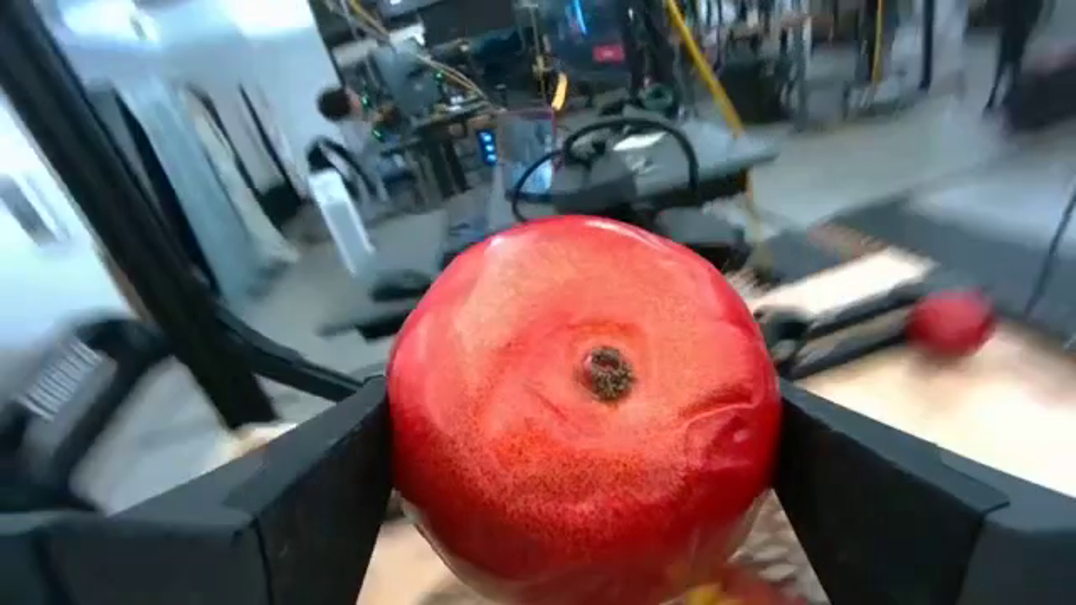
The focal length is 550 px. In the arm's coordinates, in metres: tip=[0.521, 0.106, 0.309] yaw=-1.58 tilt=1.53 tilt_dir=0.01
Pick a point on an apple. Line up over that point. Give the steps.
Apple: pixel (585, 404)
Going straight down, the gripper lands at: (586, 398)
Gap right in the picture ~ 0.002 m
Gap up in the picture ~ -0.020 m
Picture right, in the arm's axes = (cos(yaw), sin(yaw)) = (cos(-1.58), sin(-1.58)) = (-0.009, -1.000)
Picture up, in the arm's axes = (-sin(yaw), cos(yaw)) = (1.000, -0.009)
Move = gap right * picture right + gap up * picture up = 0.002 * (-0.009, -1.000) + (-0.020) * (1.000, -0.009) = (-0.020, -0.002) m
New position = tip + move = (0.521, 0.106) + (-0.020, -0.002) = (0.501, 0.104) m
Distance to move = sqrt((-0.020)**2 + (-0.002)**2) = 0.02010 m
Lined up before the move (within 0.02 m)? 0.02010 >= 0.02, so no
